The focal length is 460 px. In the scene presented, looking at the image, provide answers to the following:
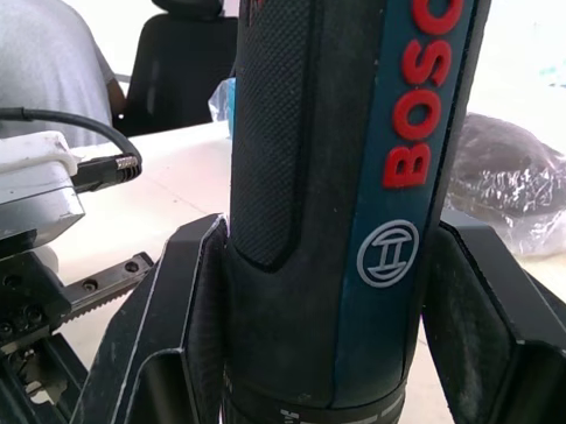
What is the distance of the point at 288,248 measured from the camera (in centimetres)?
6.9

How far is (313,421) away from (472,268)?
38mm

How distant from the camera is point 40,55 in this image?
847 millimetres

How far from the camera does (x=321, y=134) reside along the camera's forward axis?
6.2 cm

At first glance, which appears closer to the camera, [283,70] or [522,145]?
[283,70]

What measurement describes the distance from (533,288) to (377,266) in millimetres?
23

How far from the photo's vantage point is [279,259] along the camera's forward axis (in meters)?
0.071

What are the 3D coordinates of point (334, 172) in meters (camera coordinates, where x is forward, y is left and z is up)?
(0.063, -0.007, 0.005)

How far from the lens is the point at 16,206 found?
121 mm

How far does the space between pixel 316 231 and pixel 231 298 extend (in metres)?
0.023

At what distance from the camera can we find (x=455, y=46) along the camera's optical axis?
0.061m

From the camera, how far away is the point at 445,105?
63 mm

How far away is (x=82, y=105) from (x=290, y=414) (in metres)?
0.948

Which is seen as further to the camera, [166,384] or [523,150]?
[523,150]

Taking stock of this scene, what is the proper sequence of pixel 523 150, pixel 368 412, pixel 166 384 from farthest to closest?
pixel 523 150 → pixel 368 412 → pixel 166 384

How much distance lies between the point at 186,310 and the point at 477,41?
0.180 ft

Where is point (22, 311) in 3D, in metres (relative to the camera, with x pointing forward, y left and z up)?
(0.140, 0.082, -0.031)

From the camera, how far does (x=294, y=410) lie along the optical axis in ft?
0.266

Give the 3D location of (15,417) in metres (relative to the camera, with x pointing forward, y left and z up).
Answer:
(0.132, 0.079, -0.061)

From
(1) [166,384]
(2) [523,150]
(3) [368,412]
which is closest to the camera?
(1) [166,384]

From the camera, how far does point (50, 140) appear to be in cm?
13.2
